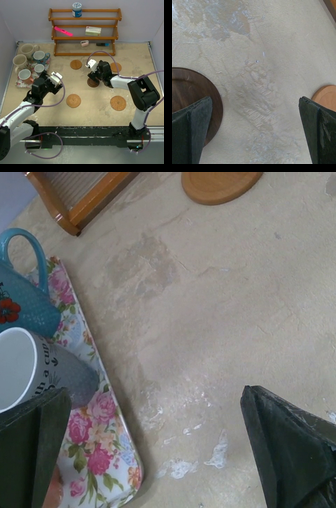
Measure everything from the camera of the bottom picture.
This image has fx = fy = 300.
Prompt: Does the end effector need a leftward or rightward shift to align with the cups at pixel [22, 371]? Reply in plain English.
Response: For alignment with the cups at pixel [22, 371], the direction of travel is left.

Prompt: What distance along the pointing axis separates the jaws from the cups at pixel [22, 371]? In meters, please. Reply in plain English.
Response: To be level with the cups at pixel [22, 371], the gripper must still advance 0.082 meters.

